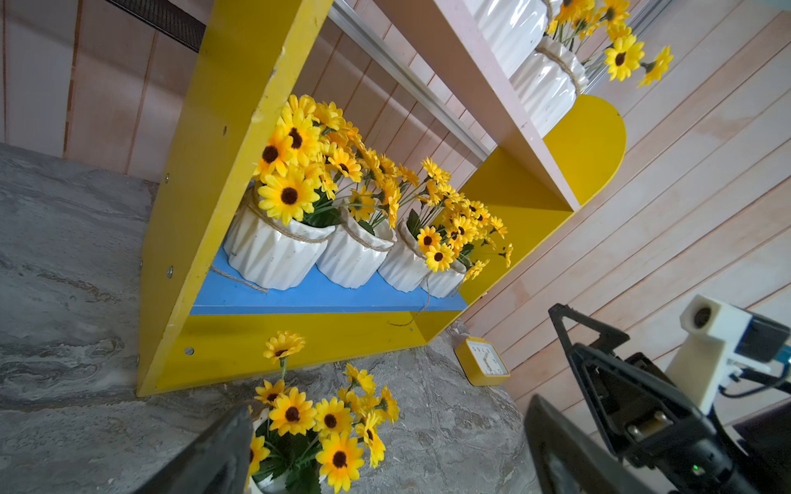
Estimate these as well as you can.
Sideways distance, fingertips to the twine at column 298, row 237?
Left by 0.082 meters.
Sideways distance, fingertips to the blue board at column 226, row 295?
Left by 0.144 meters.
From the tips of the fingers, how far forward along the approach axis is the twine at column 298, row 237?
~0.168 meters.
How far ahead of the fingertips is the blue board, measured along the gripper's pointing direction?
~0.142 meters.
